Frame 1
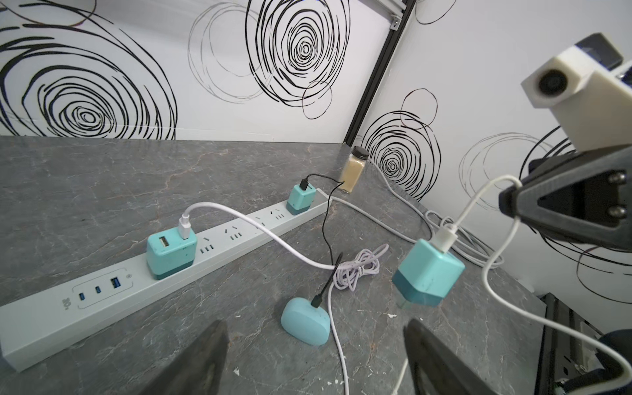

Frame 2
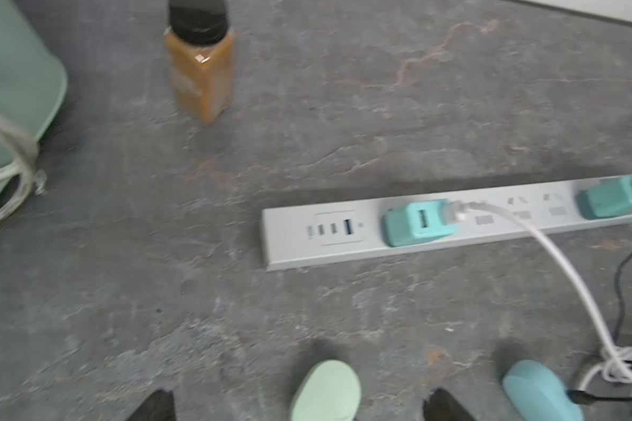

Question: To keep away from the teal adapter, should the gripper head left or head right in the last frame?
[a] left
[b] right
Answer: a

